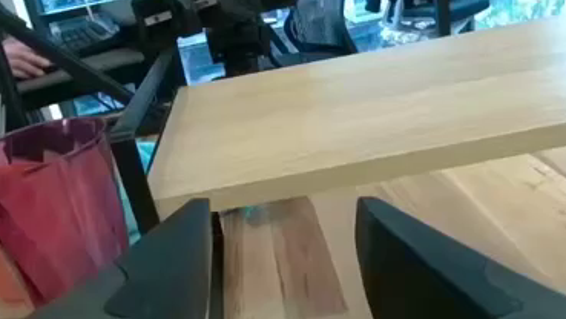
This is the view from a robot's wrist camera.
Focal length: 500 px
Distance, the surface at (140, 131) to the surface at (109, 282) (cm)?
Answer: Around 17.9 centimetres, point to point.
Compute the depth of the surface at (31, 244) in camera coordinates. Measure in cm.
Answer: I'd estimate 27.0 centimetres.
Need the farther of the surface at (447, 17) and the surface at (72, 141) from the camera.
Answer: It's the surface at (447, 17).
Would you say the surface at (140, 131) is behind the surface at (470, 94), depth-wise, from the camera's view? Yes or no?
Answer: No.
